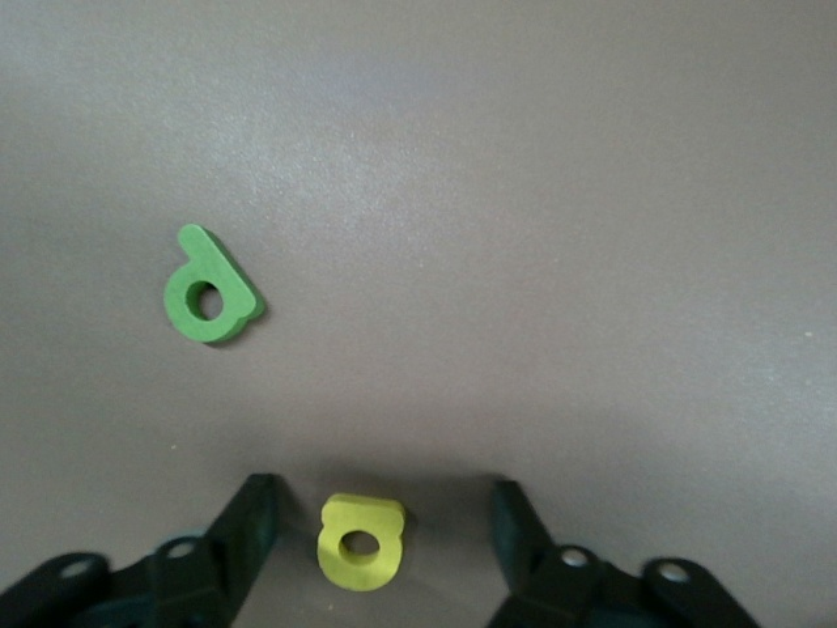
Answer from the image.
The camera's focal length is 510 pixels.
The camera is 15.1 centimetres above the work surface.
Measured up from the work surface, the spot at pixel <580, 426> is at 0.0 centimetres.
